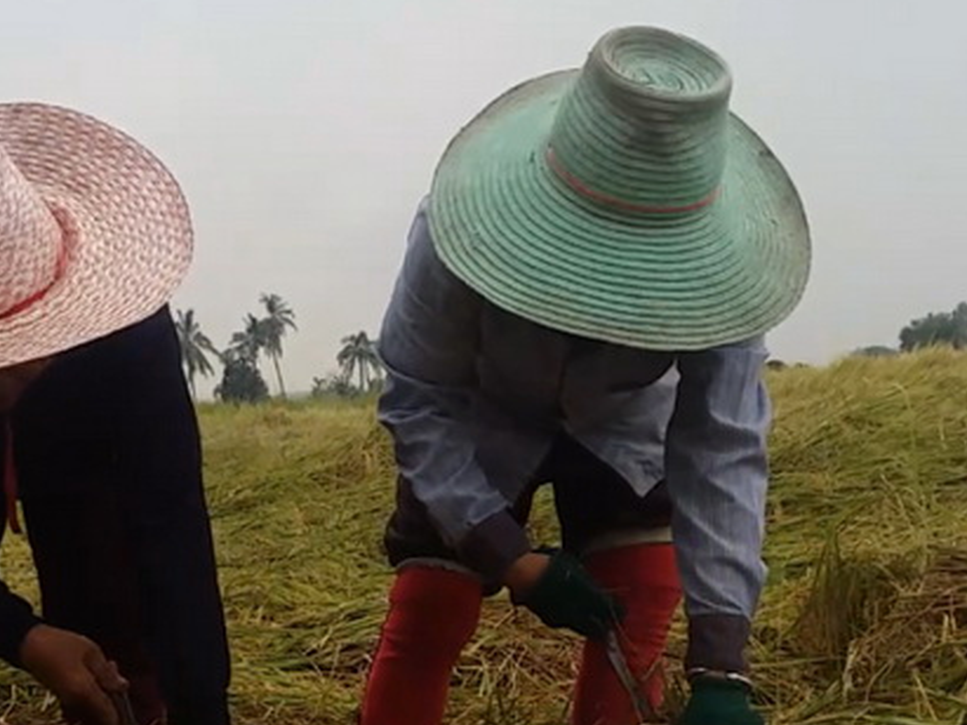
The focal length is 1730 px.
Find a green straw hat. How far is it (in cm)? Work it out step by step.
Location: (627, 203)
Endpoints: (443, 161), (805, 245)
Apparent size = √((805 - 443)² + (245 - 161)²) = 372 px
Real size ≈ 38.3 cm
Depth = focal length · real size / apparent size = 1730 · 38.3 / 372 = 178.1 cm
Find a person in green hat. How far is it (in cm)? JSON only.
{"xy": [587, 403], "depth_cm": 205.7}
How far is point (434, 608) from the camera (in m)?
2.197
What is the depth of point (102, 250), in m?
1.851
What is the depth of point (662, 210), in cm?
176.6
